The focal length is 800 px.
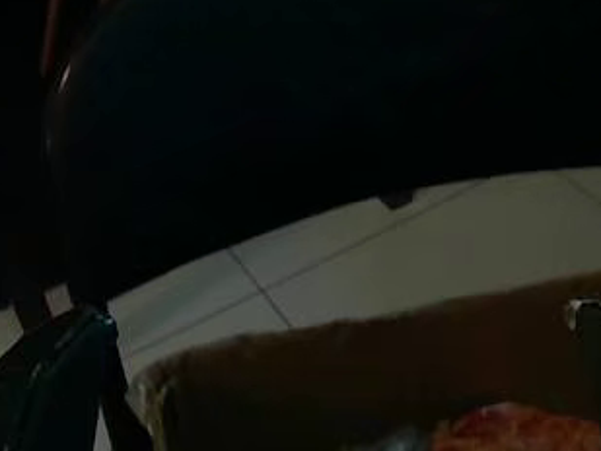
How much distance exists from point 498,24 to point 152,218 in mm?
252

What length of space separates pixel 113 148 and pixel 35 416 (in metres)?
0.392

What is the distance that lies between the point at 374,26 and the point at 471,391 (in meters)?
0.232

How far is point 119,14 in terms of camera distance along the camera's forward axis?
1.457 ft

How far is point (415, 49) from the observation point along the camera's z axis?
1.650 feet

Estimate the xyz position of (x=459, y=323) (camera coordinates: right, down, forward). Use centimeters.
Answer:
(9.1, 5.7, 45.7)

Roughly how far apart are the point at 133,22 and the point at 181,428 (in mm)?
230

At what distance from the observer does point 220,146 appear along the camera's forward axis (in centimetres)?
48.2

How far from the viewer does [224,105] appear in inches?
18.72

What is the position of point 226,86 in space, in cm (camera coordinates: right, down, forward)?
(-4.4, -8.2, 47.3)

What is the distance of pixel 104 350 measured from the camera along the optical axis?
10.6 centimetres

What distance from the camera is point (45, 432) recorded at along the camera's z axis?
0.082m

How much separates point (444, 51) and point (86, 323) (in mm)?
443

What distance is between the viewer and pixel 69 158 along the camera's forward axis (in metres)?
0.450

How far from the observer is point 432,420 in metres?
0.497

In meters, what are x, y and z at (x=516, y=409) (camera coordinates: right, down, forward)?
(0.128, 0.110, 0.480)

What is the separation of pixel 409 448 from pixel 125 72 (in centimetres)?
27.6

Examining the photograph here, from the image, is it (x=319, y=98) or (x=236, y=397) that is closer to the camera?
(x=236, y=397)

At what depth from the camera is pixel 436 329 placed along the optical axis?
17.95 inches
